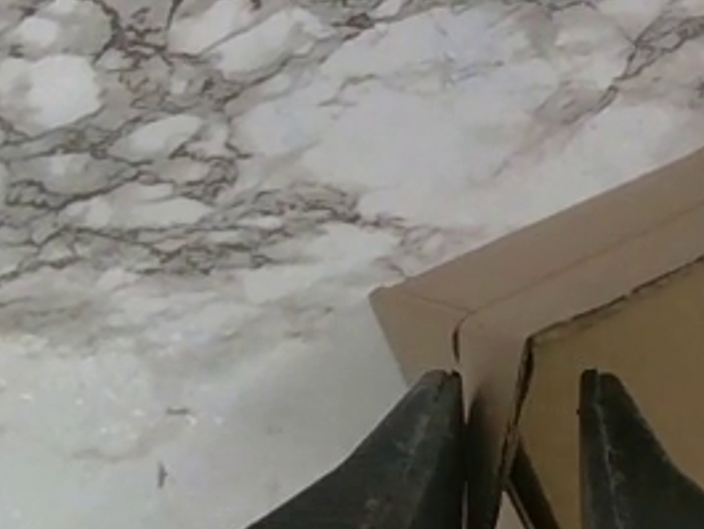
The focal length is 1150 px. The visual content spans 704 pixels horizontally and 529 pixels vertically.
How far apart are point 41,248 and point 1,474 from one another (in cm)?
6.6

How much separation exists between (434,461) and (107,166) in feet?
0.85

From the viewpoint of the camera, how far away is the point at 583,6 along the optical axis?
0.36m

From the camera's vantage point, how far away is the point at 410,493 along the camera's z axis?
0.339 ft

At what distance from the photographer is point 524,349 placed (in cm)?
15.9

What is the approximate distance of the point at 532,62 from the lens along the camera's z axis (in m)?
0.36

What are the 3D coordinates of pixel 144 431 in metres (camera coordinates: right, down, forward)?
(-0.059, 0.049, 0.356)

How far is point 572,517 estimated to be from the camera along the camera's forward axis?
173mm

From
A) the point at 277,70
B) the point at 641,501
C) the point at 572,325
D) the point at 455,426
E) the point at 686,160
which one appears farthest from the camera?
the point at 277,70

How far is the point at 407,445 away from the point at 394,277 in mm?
243

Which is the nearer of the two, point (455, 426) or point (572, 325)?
point (455, 426)

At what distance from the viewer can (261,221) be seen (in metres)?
0.36

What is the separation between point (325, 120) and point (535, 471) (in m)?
0.20

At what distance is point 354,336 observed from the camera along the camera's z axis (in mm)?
358

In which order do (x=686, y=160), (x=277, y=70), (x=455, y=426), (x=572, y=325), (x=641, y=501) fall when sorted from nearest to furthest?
(x=641, y=501), (x=455, y=426), (x=572, y=325), (x=686, y=160), (x=277, y=70)

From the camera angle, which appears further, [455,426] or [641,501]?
[455,426]

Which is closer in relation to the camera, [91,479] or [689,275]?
[689,275]

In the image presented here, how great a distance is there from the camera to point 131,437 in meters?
0.36

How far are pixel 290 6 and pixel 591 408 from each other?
25.7cm

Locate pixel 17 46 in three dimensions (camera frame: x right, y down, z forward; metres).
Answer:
(-0.095, -0.064, 0.359)

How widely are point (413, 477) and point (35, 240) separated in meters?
0.27

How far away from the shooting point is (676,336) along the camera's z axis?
0.573 ft

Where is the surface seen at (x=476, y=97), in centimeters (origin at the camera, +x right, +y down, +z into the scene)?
(4.0, -5.3, 36.2)
